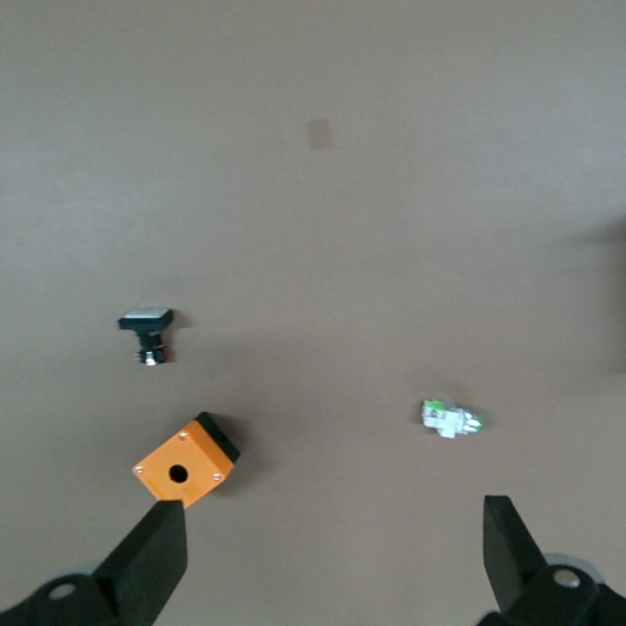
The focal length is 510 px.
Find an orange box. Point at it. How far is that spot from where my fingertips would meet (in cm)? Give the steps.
Where the fingertips would meet: at (337, 509), depth ≈ 16.4 cm
Orange box: at (192, 463), depth ≈ 54.0 cm
Forward = object depth − fingertip depth = 54.0 − 16.4 = 37.6 cm
Right of the fingertips ≈ -17.9 cm
Down from the fingertips ≈ 9.3 cm
Distance = √(forward² + right² + down²) = √(37.6² + (-17.9)² + 9.3²) = 42.7 cm
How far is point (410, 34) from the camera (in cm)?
52.3
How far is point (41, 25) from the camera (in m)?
0.532
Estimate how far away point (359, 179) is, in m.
0.548
